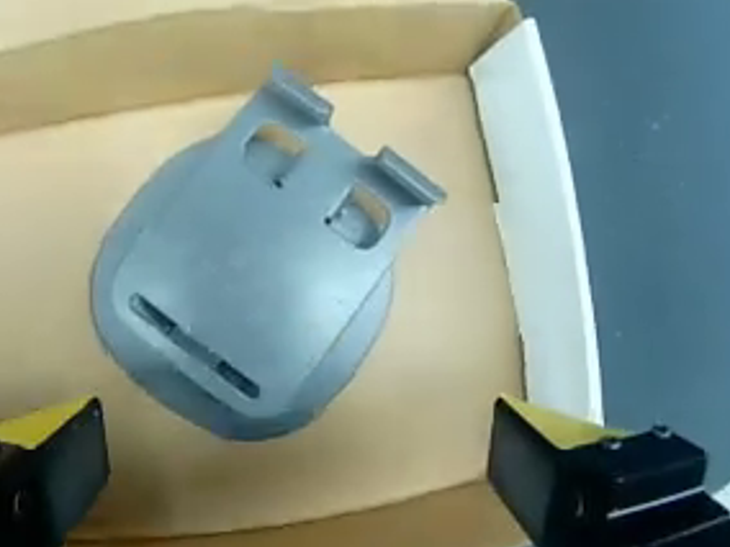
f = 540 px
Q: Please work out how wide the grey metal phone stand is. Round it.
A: ~9 centimeters.
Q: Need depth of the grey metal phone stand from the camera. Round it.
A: ~15 centimeters.
